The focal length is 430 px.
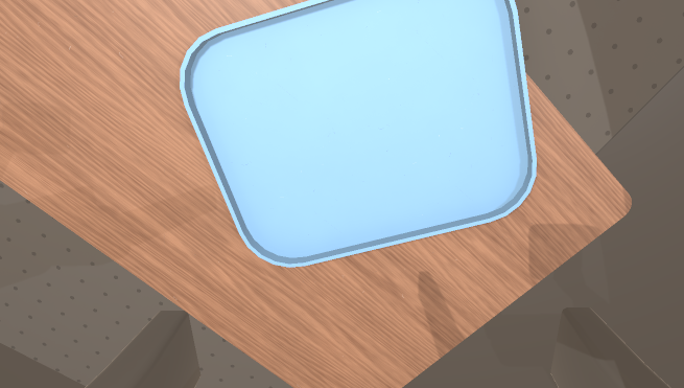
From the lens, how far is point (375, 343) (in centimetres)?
45.3

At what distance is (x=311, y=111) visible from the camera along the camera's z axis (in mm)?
373

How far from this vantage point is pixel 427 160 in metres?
0.38

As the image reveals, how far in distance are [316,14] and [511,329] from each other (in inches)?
44.44

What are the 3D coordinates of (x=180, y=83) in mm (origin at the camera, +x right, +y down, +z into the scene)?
(-129, -88, 363)

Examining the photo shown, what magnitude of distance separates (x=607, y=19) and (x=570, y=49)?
3.4 cm

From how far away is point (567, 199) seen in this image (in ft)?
1.25

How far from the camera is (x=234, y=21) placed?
0.36 metres

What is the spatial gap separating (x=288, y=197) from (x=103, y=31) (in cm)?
19.6

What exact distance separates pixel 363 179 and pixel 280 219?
0.09 m

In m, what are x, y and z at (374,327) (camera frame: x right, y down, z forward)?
(0.034, 0.141, 0.446)

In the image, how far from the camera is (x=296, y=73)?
0.36m

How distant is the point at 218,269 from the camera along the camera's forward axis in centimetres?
43.6

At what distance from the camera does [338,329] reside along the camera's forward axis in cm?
45.1
